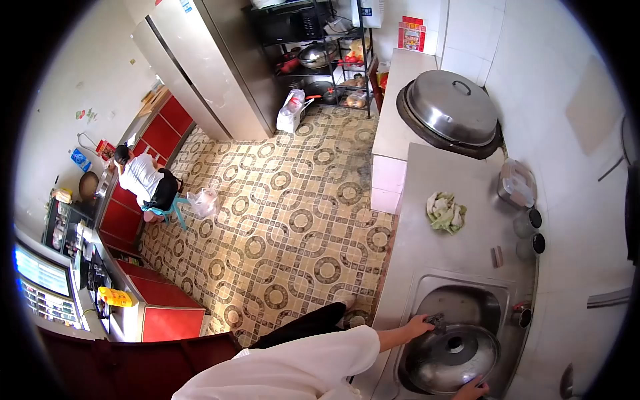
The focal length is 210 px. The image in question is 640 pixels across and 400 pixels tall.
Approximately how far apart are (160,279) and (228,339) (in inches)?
48.17

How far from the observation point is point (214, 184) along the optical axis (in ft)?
6.201

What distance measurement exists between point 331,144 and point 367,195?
0.639 m

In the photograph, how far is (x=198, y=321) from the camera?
4.063ft

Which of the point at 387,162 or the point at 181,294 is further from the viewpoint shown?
the point at 181,294

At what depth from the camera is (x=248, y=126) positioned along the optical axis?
1.829m

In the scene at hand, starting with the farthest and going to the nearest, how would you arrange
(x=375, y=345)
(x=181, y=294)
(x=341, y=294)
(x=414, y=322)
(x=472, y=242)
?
(x=181, y=294) → (x=341, y=294) → (x=472, y=242) → (x=414, y=322) → (x=375, y=345)

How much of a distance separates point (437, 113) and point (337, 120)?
126.4 cm

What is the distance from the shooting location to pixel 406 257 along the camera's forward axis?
0.600m

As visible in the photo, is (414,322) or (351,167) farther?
(351,167)

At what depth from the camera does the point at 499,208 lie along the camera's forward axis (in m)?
0.605

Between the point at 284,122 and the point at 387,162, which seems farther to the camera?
the point at 284,122

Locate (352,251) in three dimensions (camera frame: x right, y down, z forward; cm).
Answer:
(16.6, 27.4, 143.0)

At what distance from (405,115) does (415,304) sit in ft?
2.997

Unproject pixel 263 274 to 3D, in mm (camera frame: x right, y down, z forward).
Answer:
(-494, 471, 1462)

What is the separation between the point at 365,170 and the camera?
1662 mm

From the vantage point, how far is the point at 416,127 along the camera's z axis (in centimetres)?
91.7

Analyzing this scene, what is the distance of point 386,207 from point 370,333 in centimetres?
111.0

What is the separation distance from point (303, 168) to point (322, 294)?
41.66 inches

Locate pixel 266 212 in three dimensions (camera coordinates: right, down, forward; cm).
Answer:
(-52.1, 0.3, 166.8)

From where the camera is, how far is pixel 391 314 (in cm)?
53.8

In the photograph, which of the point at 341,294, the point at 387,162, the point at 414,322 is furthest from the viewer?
the point at 341,294

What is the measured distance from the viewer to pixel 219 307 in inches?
54.85
